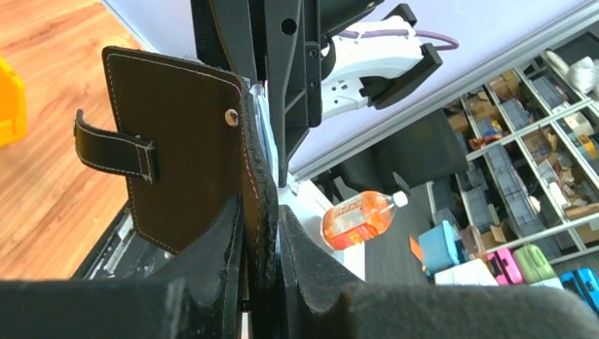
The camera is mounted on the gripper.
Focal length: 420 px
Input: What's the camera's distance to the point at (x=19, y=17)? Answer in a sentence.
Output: Measured from the camera, the point at (x=19, y=17) is 56.7 cm away.
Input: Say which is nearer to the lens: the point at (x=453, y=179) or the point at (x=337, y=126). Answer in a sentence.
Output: In this photo, of the point at (x=453, y=179) and the point at (x=337, y=126), the one closer to the camera is the point at (x=337, y=126).
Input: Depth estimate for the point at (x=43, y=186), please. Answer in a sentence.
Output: The range from the camera to the point at (x=43, y=186) is 48.9 cm.
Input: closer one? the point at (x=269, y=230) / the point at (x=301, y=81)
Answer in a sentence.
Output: Comparing the point at (x=269, y=230) with the point at (x=301, y=81), the nearer to the camera is the point at (x=269, y=230).
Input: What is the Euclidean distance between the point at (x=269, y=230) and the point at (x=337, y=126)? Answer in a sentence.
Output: The distance of the point at (x=269, y=230) from the point at (x=337, y=126) is about 83.2 cm.
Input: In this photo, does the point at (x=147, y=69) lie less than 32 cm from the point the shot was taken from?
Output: Yes
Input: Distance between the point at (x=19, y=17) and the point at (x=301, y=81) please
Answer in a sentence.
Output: A straight line from the point at (x=19, y=17) to the point at (x=301, y=81) would be 55.0 cm long.
